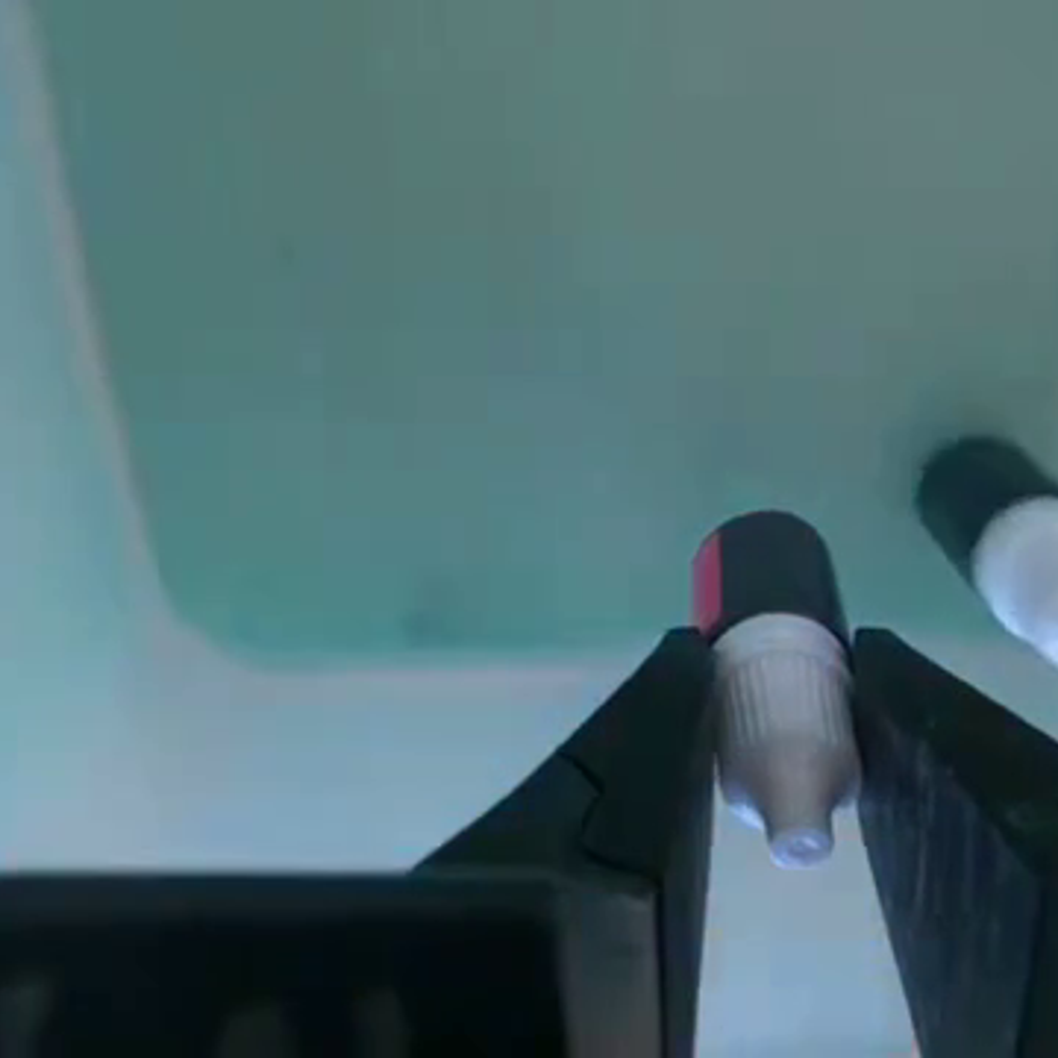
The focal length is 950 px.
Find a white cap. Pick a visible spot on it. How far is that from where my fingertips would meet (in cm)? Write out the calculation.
Where the fingertips would meet: pixel (764, 690), depth ~ 10.9 cm
White cap: pixel (783, 680), depth ~ 9.6 cm
Ahead = object depth - fingertip depth = 9.6 - 10.9 = -1.3 cm
Right of the fingertips ~ 0.1 cm
Down from the fingertips ~ -0.3 cm
Distance = sqrt(ahead**2 + right**2 + down**2) = sqrt((-1.3)**2 + 0.1**2 + (-0.3)**2) = 1.3 cm
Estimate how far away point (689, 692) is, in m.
0.09
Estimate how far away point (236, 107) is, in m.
0.12
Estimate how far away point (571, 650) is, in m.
0.16
